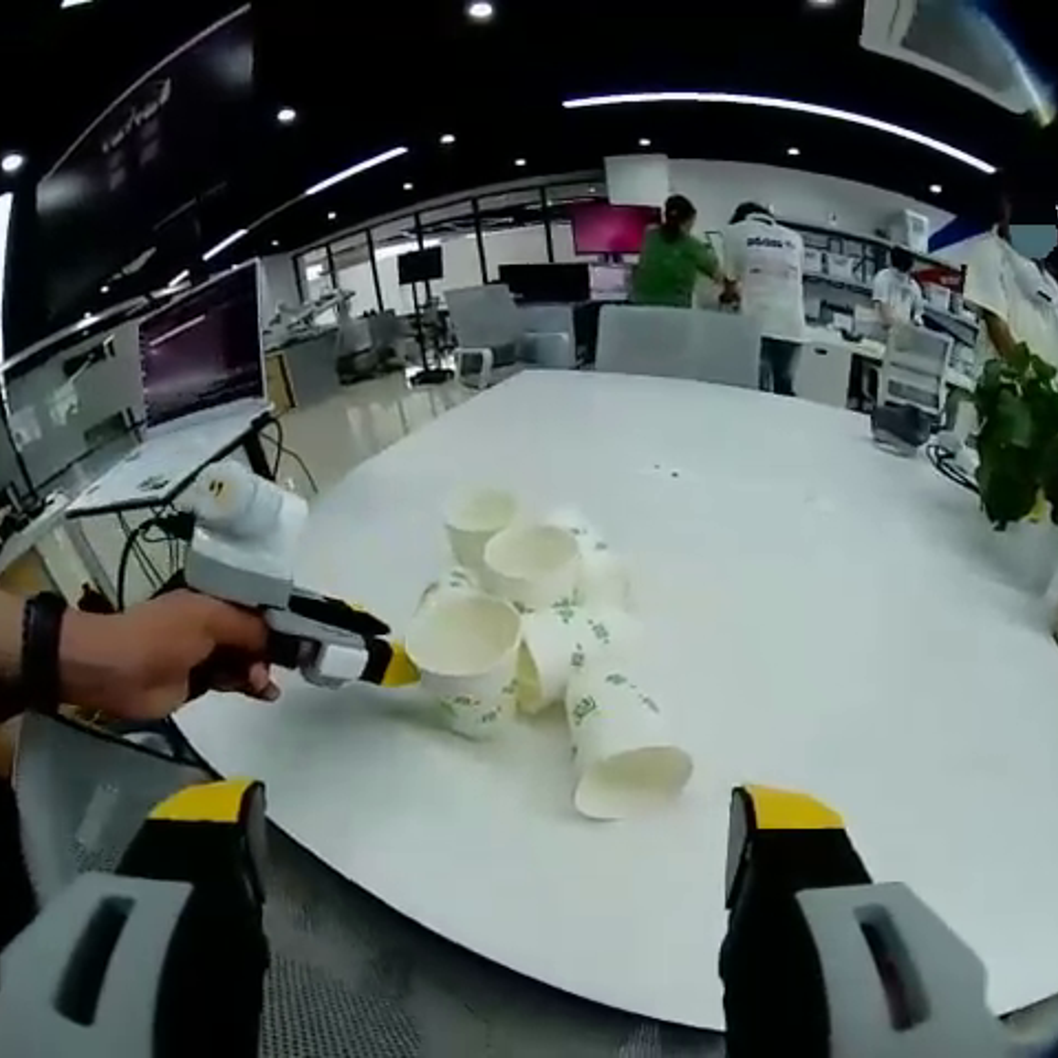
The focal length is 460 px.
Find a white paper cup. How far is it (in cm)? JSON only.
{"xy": [532, 560], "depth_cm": 34.8}
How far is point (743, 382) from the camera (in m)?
0.953
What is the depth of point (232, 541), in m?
0.222
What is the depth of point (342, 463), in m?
2.562
